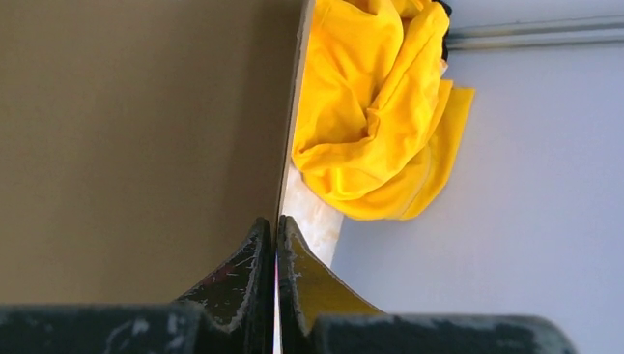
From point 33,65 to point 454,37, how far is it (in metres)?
0.616

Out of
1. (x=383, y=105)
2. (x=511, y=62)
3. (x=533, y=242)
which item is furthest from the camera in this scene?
(x=511, y=62)

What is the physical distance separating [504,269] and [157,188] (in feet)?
1.591

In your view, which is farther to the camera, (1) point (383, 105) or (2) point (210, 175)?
(1) point (383, 105)

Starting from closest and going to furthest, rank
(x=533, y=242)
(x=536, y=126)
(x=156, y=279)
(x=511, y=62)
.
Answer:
(x=156, y=279)
(x=533, y=242)
(x=536, y=126)
(x=511, y=62)

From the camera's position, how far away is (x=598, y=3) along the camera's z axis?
0.548 meters

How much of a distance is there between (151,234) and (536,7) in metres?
0.602

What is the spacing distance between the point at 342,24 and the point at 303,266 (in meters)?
0.345

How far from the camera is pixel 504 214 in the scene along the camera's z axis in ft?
1.875

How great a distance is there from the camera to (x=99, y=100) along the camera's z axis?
0.687ft

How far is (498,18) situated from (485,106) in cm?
13.0

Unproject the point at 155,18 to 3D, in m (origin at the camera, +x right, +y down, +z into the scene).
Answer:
(-0.081, -0.082, 0.209)

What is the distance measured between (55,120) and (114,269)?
0.277 feet

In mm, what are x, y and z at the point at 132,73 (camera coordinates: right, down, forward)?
(-93, -54, 209)

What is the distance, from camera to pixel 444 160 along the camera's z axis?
2.025 ft

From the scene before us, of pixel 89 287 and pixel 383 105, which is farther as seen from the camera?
pixel 383 105

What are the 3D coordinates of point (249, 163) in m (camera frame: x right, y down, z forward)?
(-0.030, -0.006, 0.200)

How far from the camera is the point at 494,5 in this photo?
0.599m

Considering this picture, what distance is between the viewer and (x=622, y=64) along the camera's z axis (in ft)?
1.836

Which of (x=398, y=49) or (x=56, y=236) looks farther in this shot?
(x=398, y=49)

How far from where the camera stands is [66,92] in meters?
0.210

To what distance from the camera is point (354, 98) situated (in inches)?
18.70

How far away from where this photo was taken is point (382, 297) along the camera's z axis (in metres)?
0.610
